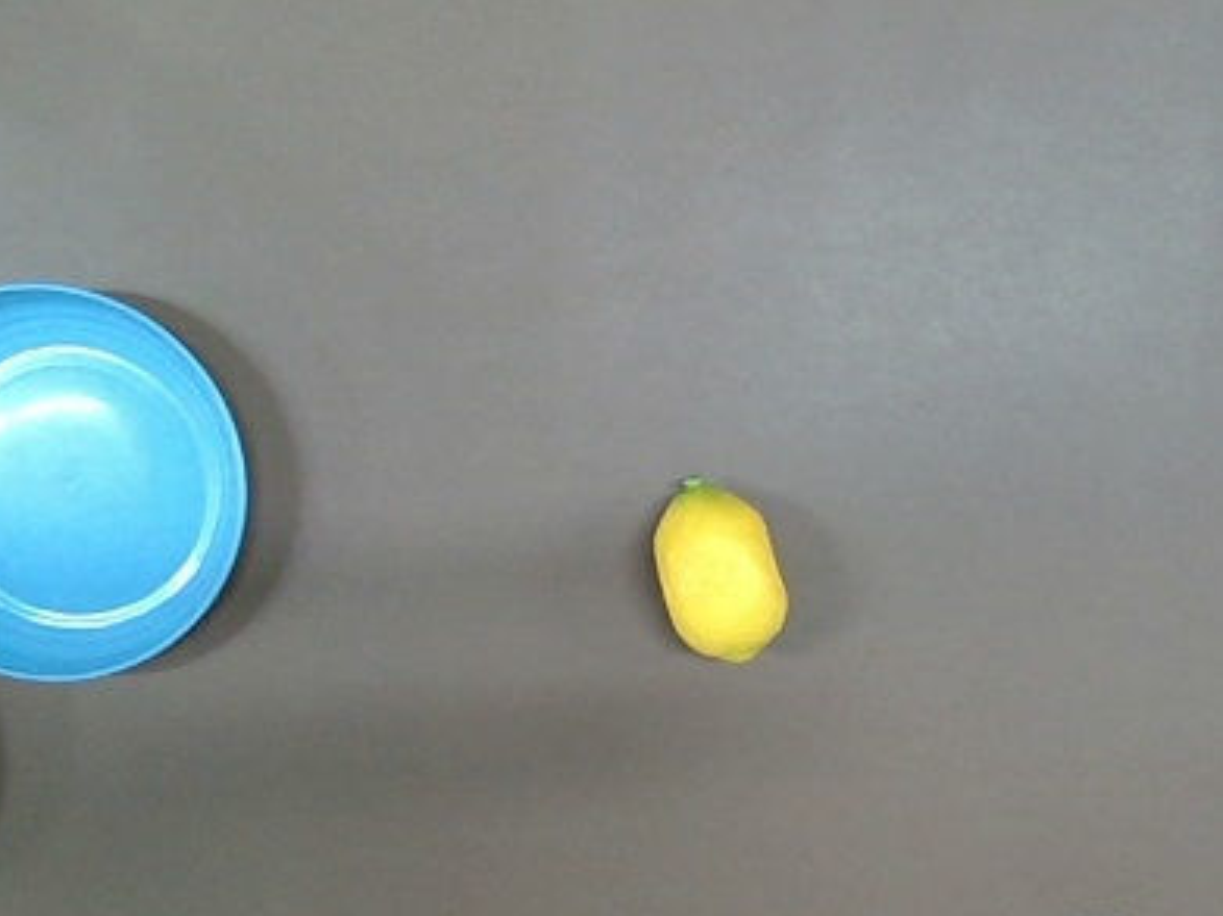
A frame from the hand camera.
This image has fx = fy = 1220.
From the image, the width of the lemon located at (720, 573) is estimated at 5.8cm.
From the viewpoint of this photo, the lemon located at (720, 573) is 56.7cm away.
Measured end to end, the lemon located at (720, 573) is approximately 9.2cm.
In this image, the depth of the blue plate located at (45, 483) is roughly 61.1cm.
